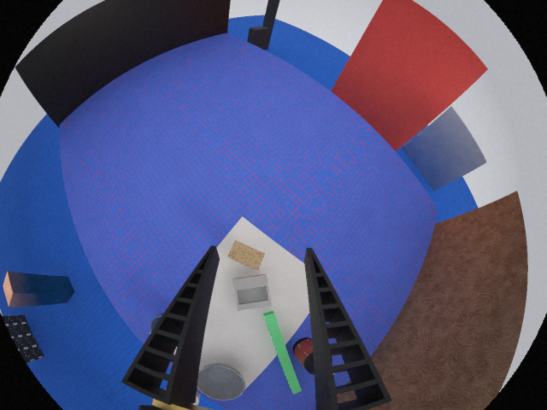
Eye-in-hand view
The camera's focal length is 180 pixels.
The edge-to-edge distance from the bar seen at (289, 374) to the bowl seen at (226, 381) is 0.095 m.
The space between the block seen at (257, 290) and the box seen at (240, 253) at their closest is 0.017 m.
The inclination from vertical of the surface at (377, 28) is 0 degrees.
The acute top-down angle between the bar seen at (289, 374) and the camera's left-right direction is 74 degrees.
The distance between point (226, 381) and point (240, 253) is 0.350 m.
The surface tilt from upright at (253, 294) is 90 degrees.
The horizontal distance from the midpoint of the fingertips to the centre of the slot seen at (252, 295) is 0.080 m.
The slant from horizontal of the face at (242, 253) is 0 degrees.
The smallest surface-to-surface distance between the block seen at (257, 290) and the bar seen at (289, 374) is 0.019 m.
